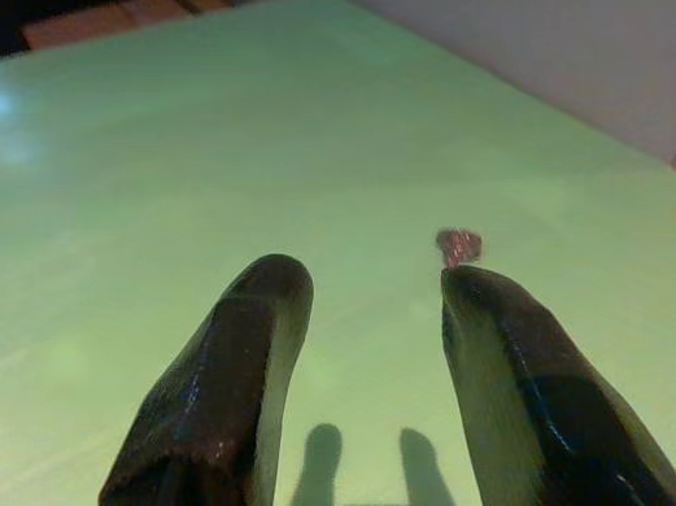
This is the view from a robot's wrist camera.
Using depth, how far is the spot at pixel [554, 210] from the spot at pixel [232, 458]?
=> around 0.295 m
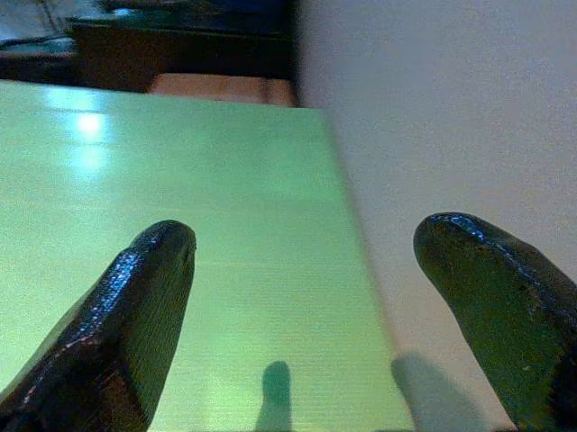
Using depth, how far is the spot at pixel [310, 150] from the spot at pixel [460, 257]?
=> around 0.325 m
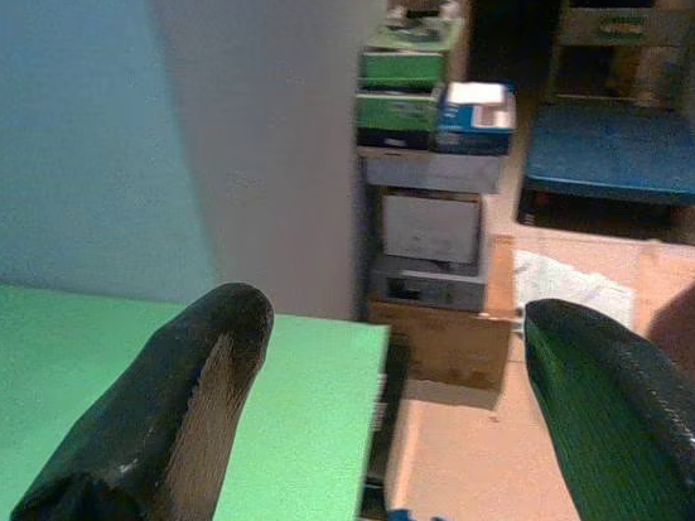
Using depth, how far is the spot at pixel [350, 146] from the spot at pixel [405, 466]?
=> around 0.577 m
